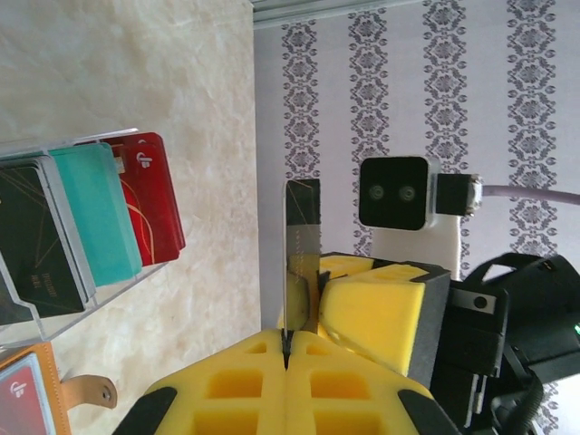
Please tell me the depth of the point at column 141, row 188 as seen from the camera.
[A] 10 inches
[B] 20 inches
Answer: A
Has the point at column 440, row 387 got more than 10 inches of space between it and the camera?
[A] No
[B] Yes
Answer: A
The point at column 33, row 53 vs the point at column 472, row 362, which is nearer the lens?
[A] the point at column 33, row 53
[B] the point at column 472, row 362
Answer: B
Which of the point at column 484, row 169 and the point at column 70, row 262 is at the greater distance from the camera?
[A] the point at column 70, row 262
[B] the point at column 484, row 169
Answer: B
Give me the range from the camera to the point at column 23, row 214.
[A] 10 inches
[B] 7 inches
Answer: B
